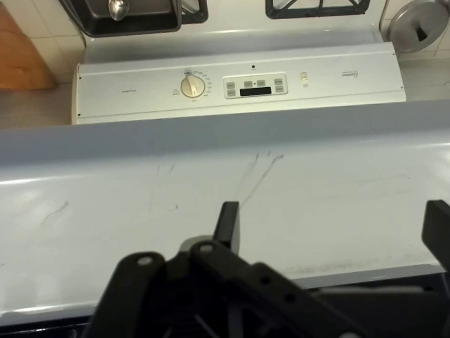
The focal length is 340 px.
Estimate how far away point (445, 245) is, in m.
0.140
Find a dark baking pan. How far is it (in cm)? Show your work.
Position in the image: (131, 23)
Edge pixels: (71, 19), (182, 19)
Apparent span = 182 − 71 = 111 px
Real span ≈ 23.3 cm
Distance from the camera = focal length × real span / apparent span = 340 × 23.3 / 111 = 71.4 cm
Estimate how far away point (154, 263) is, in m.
0.105
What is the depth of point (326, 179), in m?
0.258
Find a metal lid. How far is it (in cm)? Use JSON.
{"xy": [416, 28], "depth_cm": 92.2}
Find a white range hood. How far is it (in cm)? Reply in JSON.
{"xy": [341, 183], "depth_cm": 26.3}
